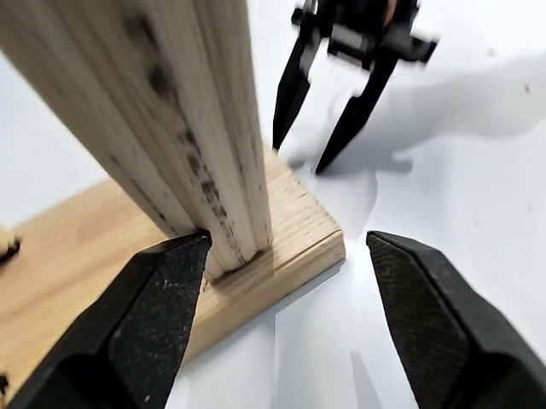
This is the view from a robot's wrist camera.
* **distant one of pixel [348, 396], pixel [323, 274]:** pixel [323, 274]
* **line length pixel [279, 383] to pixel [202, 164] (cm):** 11.1
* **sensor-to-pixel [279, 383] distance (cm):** 12.7
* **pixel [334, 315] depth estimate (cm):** 13.8
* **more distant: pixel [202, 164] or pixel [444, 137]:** pixel [444, 137]
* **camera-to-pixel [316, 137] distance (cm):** 22.2
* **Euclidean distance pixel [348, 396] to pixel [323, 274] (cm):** 6.0
